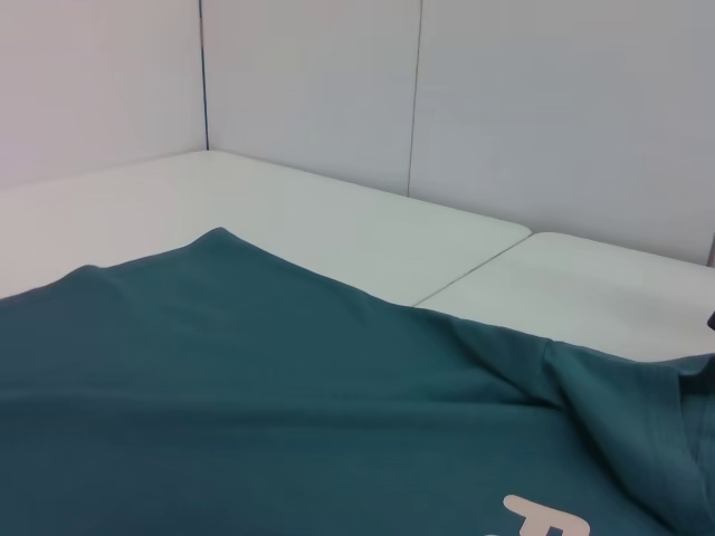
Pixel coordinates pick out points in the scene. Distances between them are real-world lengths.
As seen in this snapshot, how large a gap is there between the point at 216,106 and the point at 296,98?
171 millimetres

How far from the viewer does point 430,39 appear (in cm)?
86.9

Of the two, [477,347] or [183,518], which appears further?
[477,347]

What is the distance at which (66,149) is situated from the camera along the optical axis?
0.95 meters

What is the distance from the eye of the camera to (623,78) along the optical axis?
747 mm

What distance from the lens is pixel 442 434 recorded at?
43.5cm

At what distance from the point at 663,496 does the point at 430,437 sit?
136 mm

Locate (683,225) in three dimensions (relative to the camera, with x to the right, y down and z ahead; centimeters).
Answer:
(36.4, -5.2, 75.3)

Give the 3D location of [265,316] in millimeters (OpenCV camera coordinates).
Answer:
(-73, 38, 581)

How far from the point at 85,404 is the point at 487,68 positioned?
0.62m

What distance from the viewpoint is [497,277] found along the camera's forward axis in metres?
0.69

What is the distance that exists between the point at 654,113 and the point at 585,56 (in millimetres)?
98

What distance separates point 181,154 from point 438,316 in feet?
2.23

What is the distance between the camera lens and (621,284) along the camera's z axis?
685 millimetres

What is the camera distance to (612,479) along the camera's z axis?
40.5 cm

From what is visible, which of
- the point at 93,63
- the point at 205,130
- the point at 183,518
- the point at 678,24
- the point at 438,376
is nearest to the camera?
the point at 183,518

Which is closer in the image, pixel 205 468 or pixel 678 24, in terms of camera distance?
pixel 205 468

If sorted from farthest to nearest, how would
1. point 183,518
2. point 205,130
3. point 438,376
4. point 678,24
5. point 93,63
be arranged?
point 205,130, point 93,63, point 678,24, point 438,376, point 183,518

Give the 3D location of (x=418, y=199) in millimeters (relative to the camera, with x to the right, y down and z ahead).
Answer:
(94, -102, 947)

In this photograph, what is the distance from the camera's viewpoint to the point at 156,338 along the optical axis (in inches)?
21.21

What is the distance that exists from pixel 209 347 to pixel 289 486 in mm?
172

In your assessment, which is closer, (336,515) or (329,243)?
(336,515)

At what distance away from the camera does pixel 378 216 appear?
86.5 centimetres
